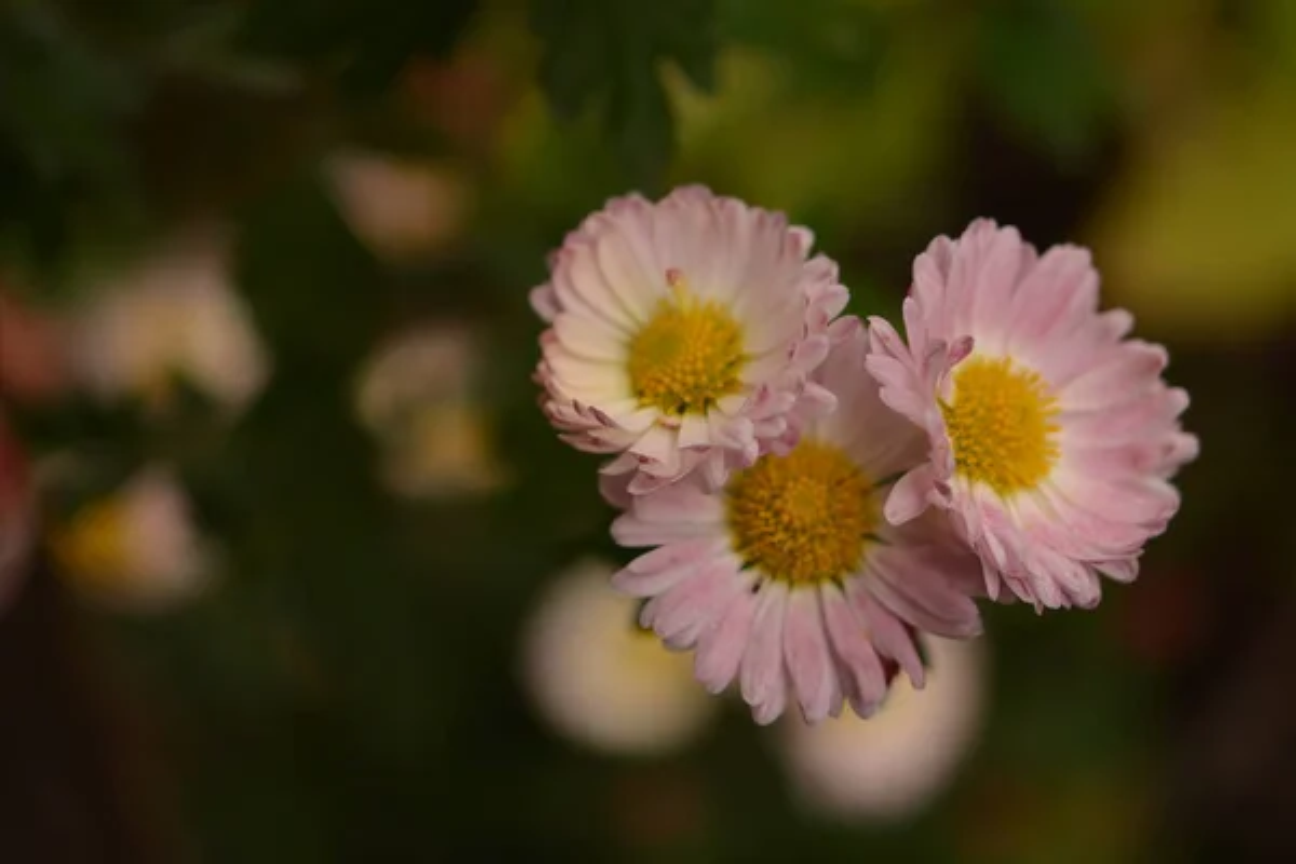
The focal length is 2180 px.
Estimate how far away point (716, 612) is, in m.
0.209
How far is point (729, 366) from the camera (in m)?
0.214
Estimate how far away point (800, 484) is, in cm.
21.3
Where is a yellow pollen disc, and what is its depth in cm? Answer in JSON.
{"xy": [802, 513], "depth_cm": 21.2}
